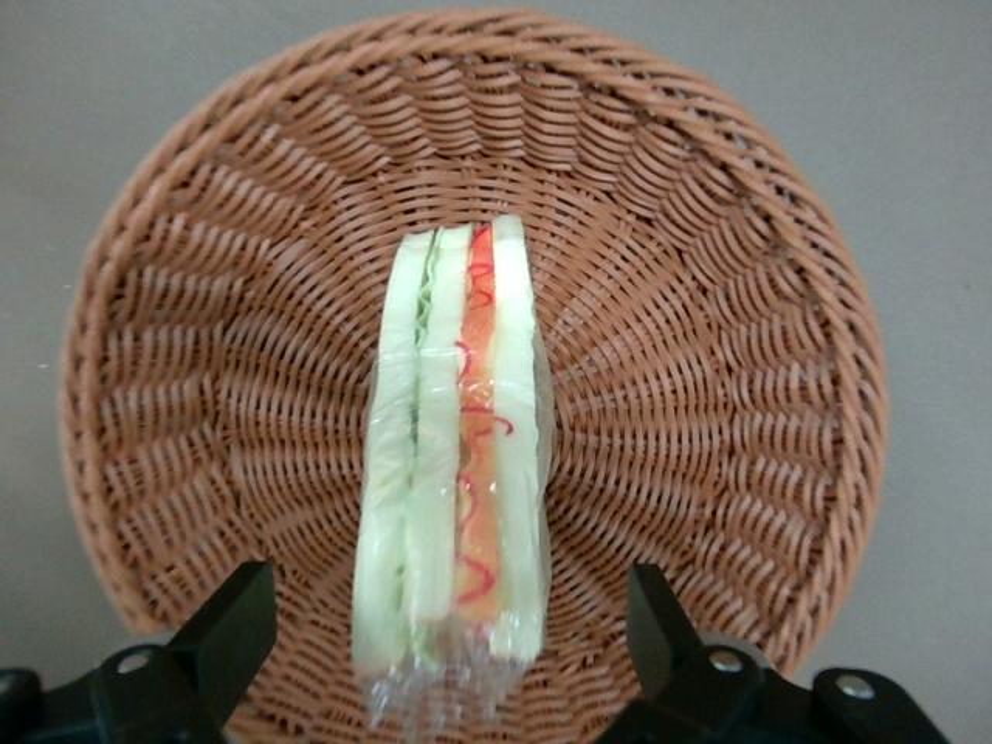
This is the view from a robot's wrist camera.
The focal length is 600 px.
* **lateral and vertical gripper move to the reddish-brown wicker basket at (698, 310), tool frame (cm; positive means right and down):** (+9, -7)
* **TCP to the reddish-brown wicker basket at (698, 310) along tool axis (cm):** 9
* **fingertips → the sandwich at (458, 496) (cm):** 2
